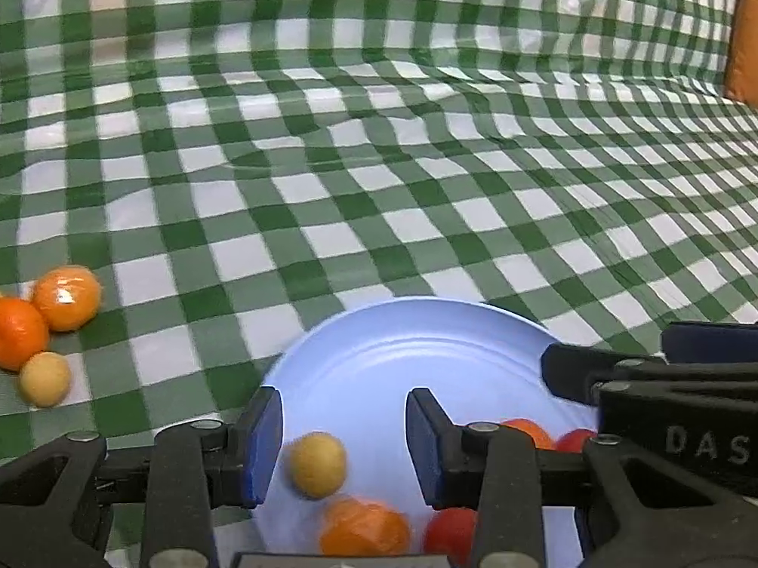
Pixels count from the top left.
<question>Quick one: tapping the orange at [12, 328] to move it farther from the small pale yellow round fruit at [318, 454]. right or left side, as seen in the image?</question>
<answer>right</answer>
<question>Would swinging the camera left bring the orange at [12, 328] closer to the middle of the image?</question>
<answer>yes</answer>
